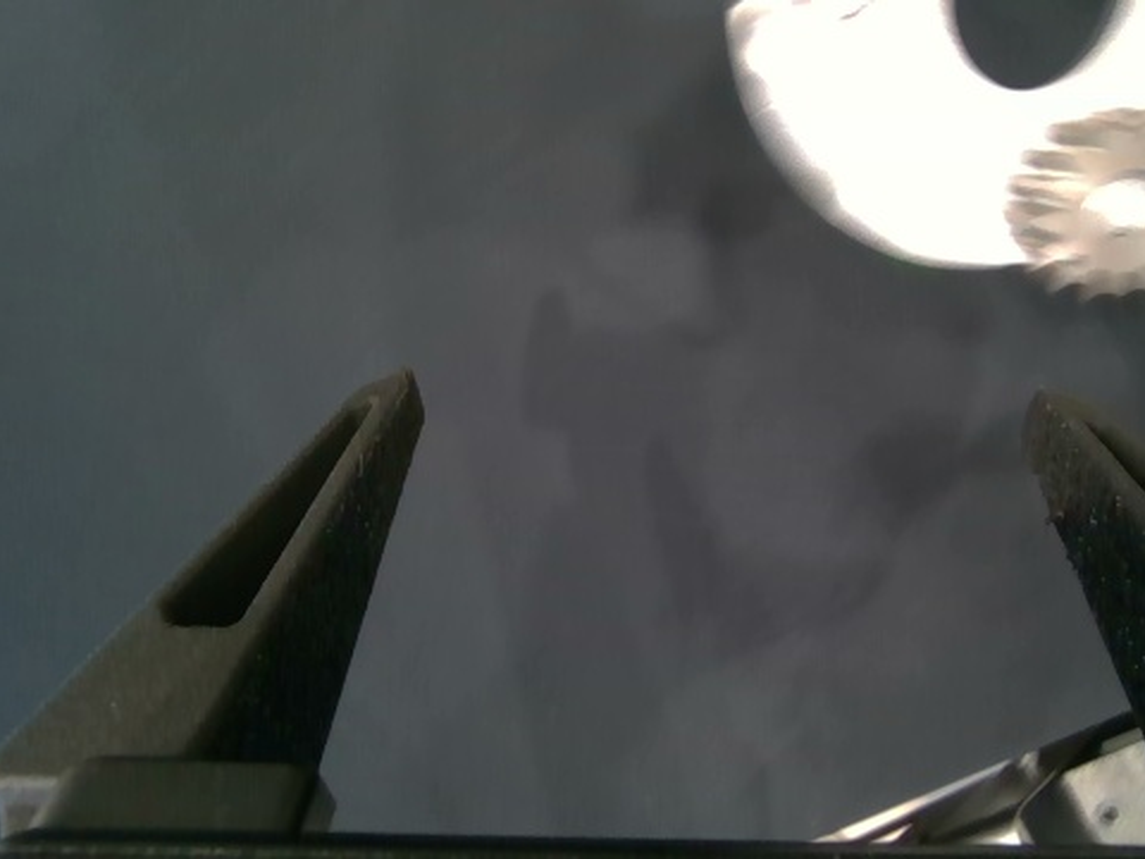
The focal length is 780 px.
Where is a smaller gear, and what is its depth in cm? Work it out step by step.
Pixel: (1112, 206)
Endpoints: (1104, 112), (1137, 288)
Size in pixels = √((1137 − 1104)² + (288 − 112)²) = 179 px
True size ≈ 4.5 cm
Distance from the camera = focal length × true size ÷ size in pixels = 780 × 4.5 ÷ 179 = 19.6 cm
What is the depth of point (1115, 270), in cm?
18.3
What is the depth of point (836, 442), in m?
0.241
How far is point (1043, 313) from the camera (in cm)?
22.3
